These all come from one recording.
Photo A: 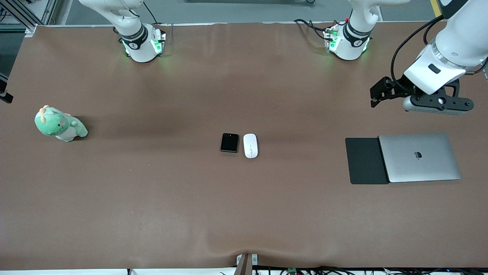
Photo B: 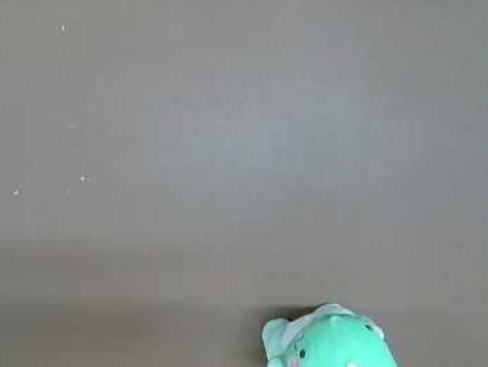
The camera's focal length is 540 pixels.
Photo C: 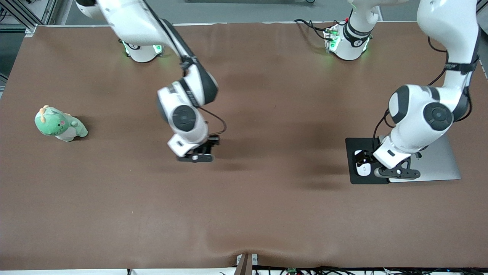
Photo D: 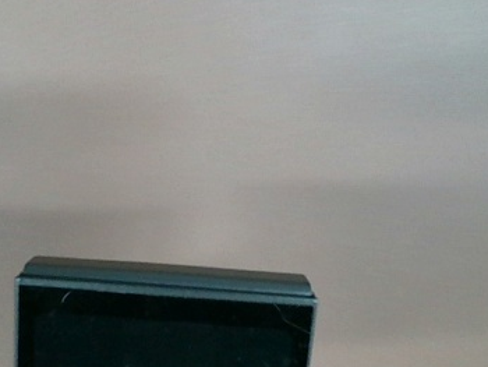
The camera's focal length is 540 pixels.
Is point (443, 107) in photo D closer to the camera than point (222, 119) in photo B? Yes.
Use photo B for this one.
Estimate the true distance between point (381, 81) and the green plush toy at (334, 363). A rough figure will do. Approx. 14 inches.
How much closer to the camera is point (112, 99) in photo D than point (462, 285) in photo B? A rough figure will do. 17 inches.
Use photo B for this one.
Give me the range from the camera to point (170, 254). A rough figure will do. Approx. 25 inches.
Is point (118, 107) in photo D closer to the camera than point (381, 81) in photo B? Yes.
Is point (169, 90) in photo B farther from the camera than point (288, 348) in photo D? Yes.
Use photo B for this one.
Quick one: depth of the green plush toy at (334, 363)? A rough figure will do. Approx. 19 inches.
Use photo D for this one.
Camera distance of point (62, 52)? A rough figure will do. Approx. 9 inches.
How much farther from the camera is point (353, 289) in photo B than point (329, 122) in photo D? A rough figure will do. 16 inches.
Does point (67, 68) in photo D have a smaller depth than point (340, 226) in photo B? Yes.
